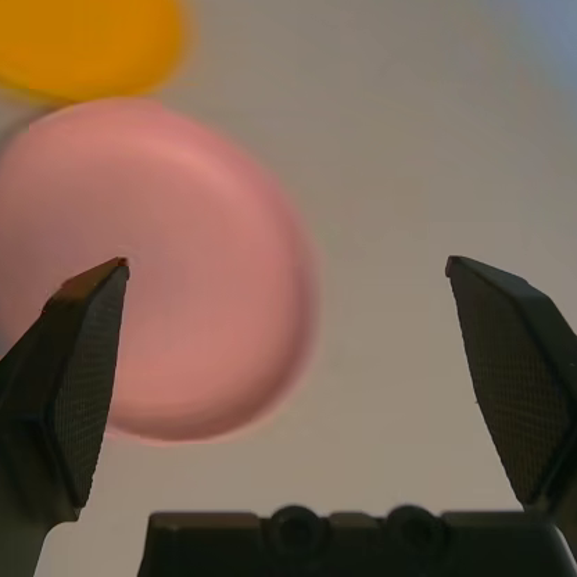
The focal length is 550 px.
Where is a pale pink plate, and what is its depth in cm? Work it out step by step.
Location: (110, 178)
Edges: (3, 151), (293, 383)
Size in the image = √((293 - 3)² + (383 - 151)²) = 371 px
Actual size ≈ 19.5 cm
Depth = focal length · actual size / size in the image = 550 · 19.5 / 371 = 28.9 cm
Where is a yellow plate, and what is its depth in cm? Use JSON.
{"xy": [58, 4], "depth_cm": 33.3}
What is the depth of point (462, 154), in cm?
54.9
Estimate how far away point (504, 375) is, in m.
0.099
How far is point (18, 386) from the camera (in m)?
0.081
